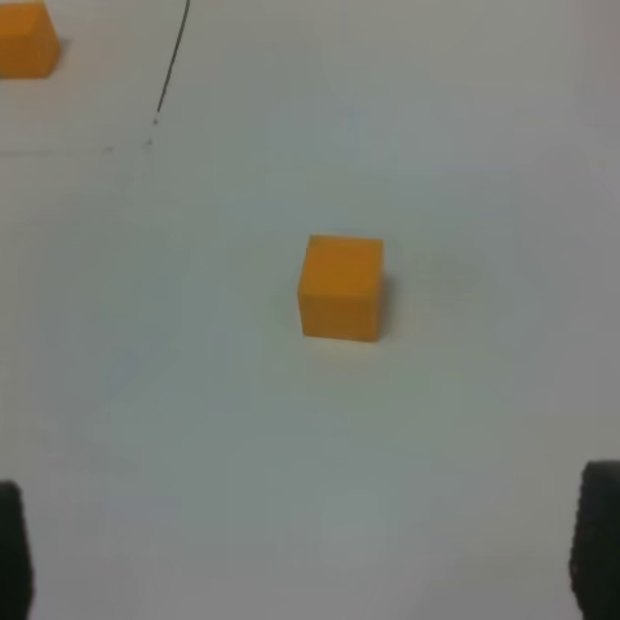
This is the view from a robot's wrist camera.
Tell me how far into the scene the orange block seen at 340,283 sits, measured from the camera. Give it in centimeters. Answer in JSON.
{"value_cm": 39.6}
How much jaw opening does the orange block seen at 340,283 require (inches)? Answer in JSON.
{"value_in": 1.6}
